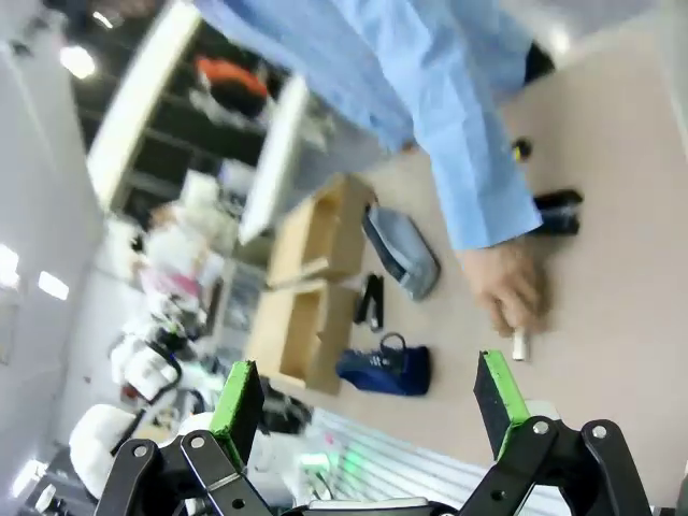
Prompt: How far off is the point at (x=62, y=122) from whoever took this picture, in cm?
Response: 258.6

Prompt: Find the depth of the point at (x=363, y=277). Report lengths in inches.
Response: 35.4

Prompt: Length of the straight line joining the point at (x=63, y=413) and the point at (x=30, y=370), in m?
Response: 2.218

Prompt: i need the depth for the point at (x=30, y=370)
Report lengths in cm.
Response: 305.5

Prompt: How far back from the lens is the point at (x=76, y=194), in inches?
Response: 146.1

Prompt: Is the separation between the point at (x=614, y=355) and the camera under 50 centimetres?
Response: Yes

